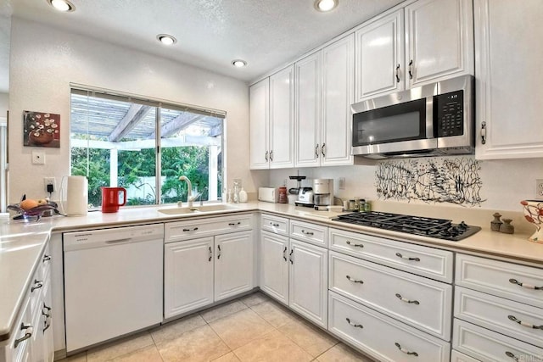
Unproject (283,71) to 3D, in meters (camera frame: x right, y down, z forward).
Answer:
(0.14, -1.20, 2.82)

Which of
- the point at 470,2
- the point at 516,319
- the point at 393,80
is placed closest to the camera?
the point at 516,319

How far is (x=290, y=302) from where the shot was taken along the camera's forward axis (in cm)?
227

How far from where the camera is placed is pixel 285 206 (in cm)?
282

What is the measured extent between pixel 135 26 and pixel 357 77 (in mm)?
1868

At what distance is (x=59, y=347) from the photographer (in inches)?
66.6

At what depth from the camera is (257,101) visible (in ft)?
10.6

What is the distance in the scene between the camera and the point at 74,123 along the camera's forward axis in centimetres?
229

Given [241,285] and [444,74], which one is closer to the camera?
[444,74]

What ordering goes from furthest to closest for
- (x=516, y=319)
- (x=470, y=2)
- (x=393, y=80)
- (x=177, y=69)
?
1. (x=177, y=69)
2. (x=393, y=80)
3. (x=470, y=2)
4. (x=516, y=319)

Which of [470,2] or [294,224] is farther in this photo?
[294,224]

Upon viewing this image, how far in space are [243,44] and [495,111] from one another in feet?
6.58

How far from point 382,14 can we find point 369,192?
1.43 meters

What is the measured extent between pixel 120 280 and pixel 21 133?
1401 millimetres

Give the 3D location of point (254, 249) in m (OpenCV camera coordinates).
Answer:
(-0.18, 0.71, 2.64)

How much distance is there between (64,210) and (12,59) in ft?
4.00

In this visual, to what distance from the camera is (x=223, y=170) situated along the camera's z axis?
10.6 ft

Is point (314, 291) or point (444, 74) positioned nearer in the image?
point (444, 74)

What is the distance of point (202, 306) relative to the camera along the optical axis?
230 cm

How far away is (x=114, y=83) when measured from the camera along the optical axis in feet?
7.89

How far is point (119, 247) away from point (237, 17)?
1961 millimetres

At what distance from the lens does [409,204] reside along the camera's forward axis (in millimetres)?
2062

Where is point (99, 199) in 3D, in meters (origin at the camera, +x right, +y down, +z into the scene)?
(-1.61, 0.18, 2.41)
